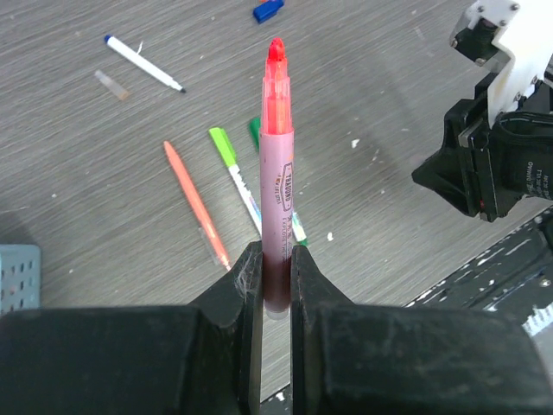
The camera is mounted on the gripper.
what's the real distance the pink pen near 276,173 to the spot at 245,326
Answer in a sentence.
=> The real-world distance between the pink pen near 276,173 and the spot at 245,326 is approximately 5 centimetres.
closest to cam between the pink pen near 276,173 and the spot at 245,326? Answer in a sentence.
=> Looking at the pink pen near 276,173 and the spot at 245,326, the camera sits closer to the spot at 245,326.
How far from the camera would you say the spot at 479,68 is? Answer in a sentence.
=> From where the picture was taken, the spot at 479,68 is about 40 centimetres away.
Say the depth of the spot at 190,246. Answer in a sentence.
=> Judging by eye, the spot at 190,246 is 34 centimetres from the camera.
